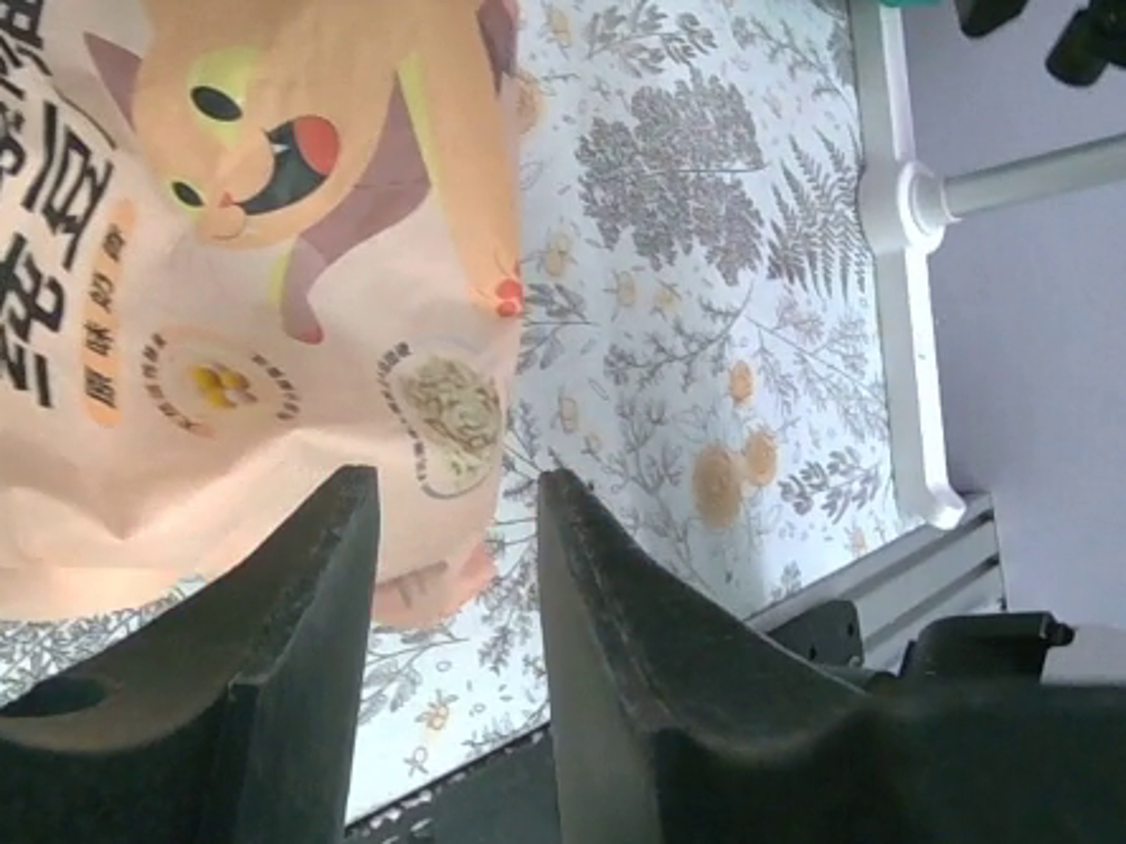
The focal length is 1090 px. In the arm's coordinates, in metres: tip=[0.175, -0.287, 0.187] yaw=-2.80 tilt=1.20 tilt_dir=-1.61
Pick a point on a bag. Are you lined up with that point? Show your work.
Bag: pixel (31, 325)
Going straight down, the gripper lands at: (129, 511)
Offset right in the image ≈ -0.021 m
Offset up in the image ≈ 0.036 m
Image right, in the arm's axes = (cos(yaw), sin(yaw)) = (cos(-2.80), sin(-2.80)) = (-0.942, -0.335)
Image up, in the arm's axes = (-sin(yaw), cos(yaw)) = (0.335, -0.942)
Move = offset right * image right + offset up * image up = -0.021 * (-0.942, -0.335) + 0.036 * (0.335, -0.942) = (0.032, -0.027) m
Goal = tip + move = (0.175, -0.287) + (0.032, -0.027) = (0.207, -0.314) m
Length of the move = sqrt(0.032^2 + (-0.027)^2) = 0.042 m
Lined up (within 0.02 m)? 0.042 >= 0.02, so no
